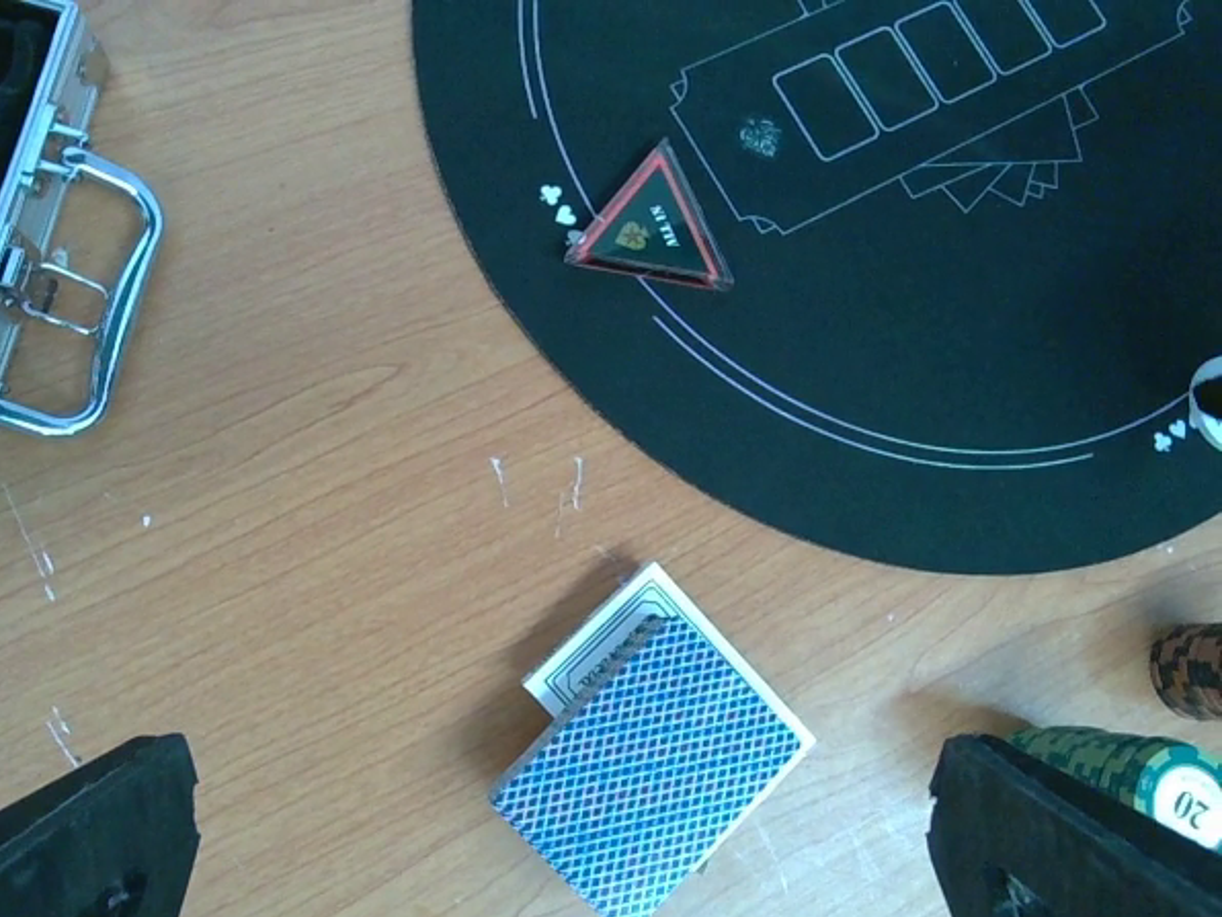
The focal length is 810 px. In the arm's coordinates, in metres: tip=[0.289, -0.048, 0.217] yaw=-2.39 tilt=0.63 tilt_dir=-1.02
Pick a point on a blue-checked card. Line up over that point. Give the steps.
Blue-checked card: pixel (673, 743)
Where the gripper would land: (484, 693)
Gap right in the picture: about 0.061 m
Gap up in the picture: about -0.015 m
Picture right, in the arm's axes = (cos(yaw), sin(yaw)) = (cos(-2.39), sin(-2.39)) = (-0.731, -0.683)
Picture up, in the arm's axes = (-sin(yaw), cos(yaw)) = (0.683, -0.731)
Move = gap right * picture right + gap up * picture up = 0.061 * (-0.731, -0.683) + (-0.015) * (0.683, -0.731) = (-0.055, -0.031) m
Target = tip + move = (0.289, -0.048) + (-0.055, -0.031) = (0.234, -0.079) m
Distance to move = sqrt((-0.055)^2 + (-0.031)^2) = 0.063 m
Lined up already (within 0.02 m)? 0.063 >= 0.02, so no
